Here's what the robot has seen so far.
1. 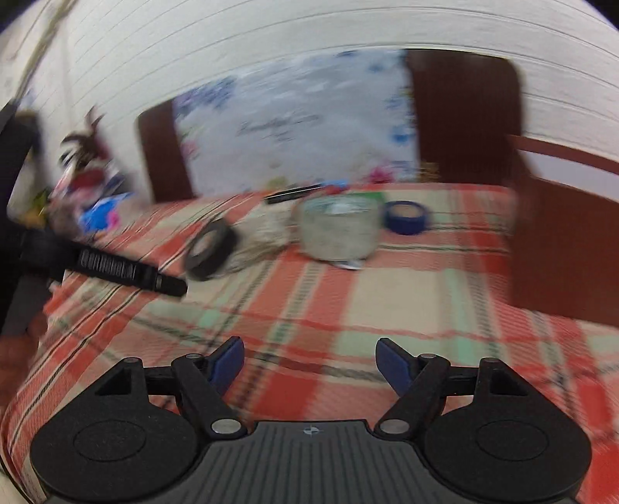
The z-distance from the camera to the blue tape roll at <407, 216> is 12 inches.
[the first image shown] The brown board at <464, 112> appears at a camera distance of 14 inches.
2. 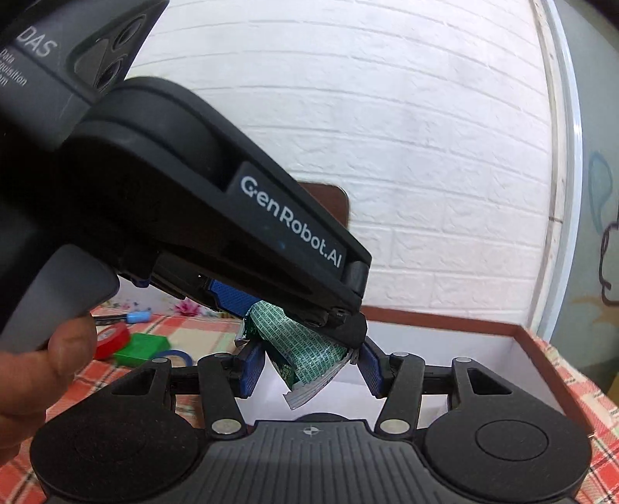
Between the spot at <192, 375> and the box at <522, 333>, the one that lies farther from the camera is the box at <522, 333>.
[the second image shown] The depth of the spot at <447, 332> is 11 inches.
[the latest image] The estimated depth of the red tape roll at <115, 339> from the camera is 12 inches.
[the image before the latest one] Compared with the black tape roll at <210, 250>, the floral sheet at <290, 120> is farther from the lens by 7 inches.
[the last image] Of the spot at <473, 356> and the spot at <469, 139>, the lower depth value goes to the spot at <473, 356>.
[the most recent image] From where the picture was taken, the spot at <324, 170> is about 18 inches away.
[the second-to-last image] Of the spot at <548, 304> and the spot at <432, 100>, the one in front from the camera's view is the spot at <548, 304>.
